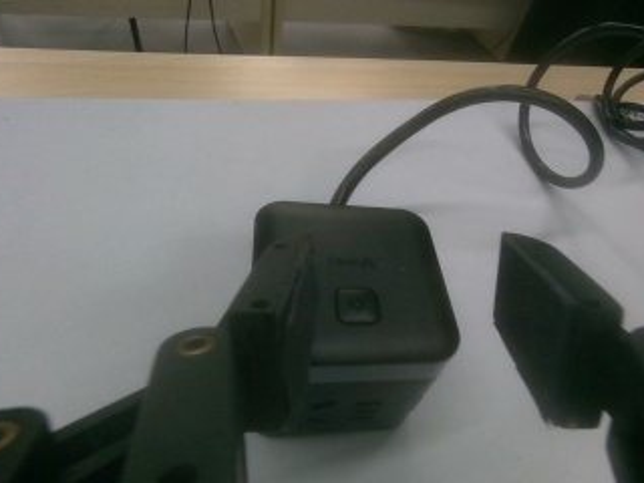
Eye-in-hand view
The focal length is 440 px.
Operator: does the camera sit more than 3 cm from the spot at pixel (628, 397)
Write 1 for yes and 0 for no.
Robot: 1
Operator: Now determine: the spot at pixel (443, 210) or the spot at pixel (419, 47), which is farther from the camera?
Robot: the spot at pixel (419, 47)
Operator: What's the distance from my viewpoint to the spot at pixel (9, 256)? No need to be exact.
Robot: 19 cm
